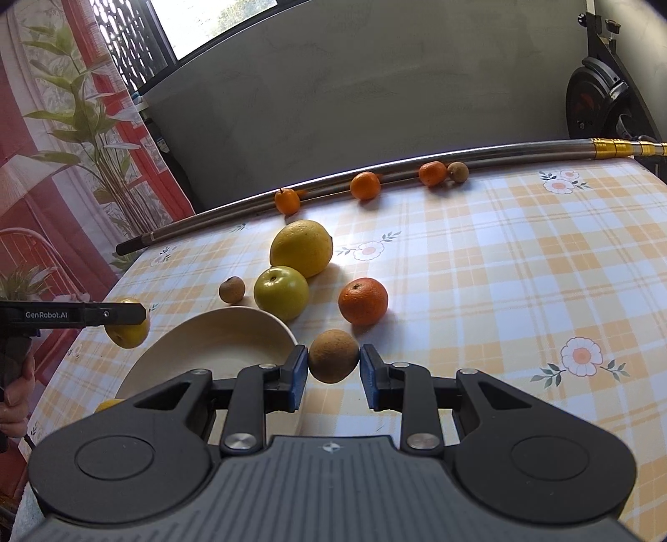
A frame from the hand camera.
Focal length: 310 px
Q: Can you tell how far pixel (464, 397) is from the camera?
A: roughly 76 millimeters
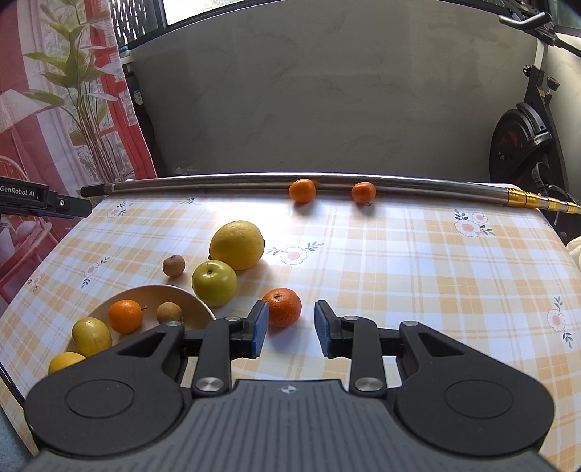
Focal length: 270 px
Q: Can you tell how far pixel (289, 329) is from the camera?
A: roughly 238 millimeters
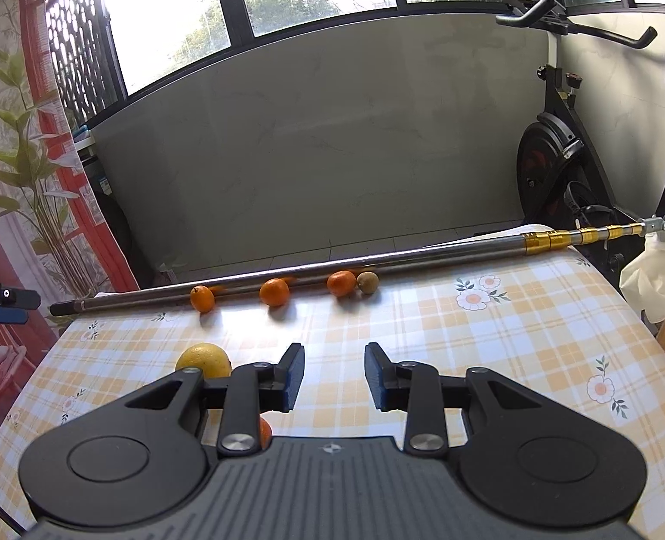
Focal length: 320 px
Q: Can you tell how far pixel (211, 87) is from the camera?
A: roughly 1129 millimeters
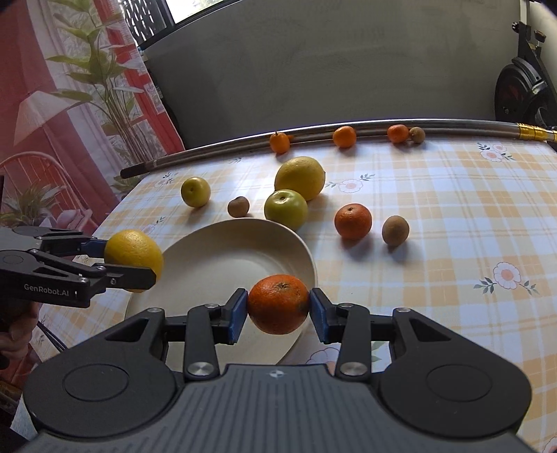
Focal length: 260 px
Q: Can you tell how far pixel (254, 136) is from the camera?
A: roughly 475 millimeters
